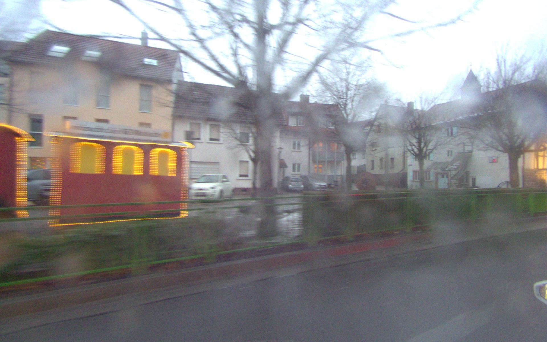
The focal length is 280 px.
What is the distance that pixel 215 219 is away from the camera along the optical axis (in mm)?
6968

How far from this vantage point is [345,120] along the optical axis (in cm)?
1998

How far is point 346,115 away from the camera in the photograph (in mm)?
19951

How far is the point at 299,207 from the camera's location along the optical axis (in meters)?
5.88

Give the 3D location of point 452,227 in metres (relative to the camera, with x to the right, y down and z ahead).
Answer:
(4.72, 1.40, 7.46)

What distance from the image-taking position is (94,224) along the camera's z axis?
6.74 metres

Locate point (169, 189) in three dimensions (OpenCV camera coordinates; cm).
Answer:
(-287, 42, 758)

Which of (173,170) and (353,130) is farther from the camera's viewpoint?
(353,130)

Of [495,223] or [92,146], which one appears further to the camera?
[495,223]

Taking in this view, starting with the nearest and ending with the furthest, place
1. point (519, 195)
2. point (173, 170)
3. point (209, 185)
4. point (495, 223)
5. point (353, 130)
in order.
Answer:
point (173, 170) → point (495, 223) → point (519, 195) → point (209, 185) → point (353, 130)

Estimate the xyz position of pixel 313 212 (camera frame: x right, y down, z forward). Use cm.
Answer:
(75, 75, 558)

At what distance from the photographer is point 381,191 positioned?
6.62m

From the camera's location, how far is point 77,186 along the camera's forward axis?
6362 mm

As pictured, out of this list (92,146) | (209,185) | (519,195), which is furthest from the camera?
(209,185)

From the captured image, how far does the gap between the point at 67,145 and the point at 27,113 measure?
721 inches

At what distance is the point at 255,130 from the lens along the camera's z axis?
6041mm

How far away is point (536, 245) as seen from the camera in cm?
606

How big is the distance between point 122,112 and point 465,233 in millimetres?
22477

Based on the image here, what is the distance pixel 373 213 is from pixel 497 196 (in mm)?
5990

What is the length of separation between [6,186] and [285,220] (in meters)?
6.64

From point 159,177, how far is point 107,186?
1196 millimetres

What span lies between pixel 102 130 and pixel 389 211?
7.48 metres

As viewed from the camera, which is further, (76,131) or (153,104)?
(153,104)
